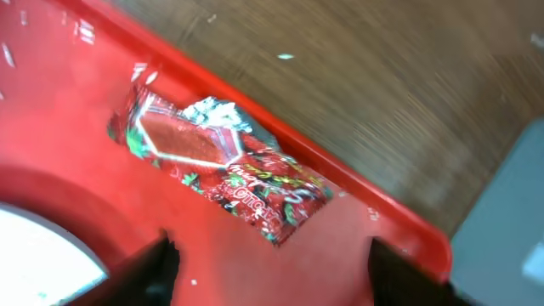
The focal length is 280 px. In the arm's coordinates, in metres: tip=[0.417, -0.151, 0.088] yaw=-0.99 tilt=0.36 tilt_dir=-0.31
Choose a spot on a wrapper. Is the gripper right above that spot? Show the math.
Wrapper: at (262, 197)
Spot straight below the gripper: (235, 180)
Gap right in the image ≈ 0.016 m
Gap up in the image ≈ -0.010 m
Image right, in the arm's axes = (cos(yaw), sin(yaw)) = (cos(-0.99), sin(-0.99)) = (0.549, -0.836)
Image up, in the arm's axes = (-sin(yaw), cos(yaw)) = (0.836, 0.549)
Move = gap right * image right + gap up * image up = 0.016 * (0.549, -0.836) + (-0.010) * (0.836, 0.549) = (0.000, -0.019) m
New position = tip + move = (0.417, -0.151) + (0.000, -0.019) = (0.417, -0.170) m
Distance to move = sqrt(0.000^2 + (-0.019)^2) = 0.019 m
Lined up (within 0.02 m)? 0.019 < 0.02, so yes
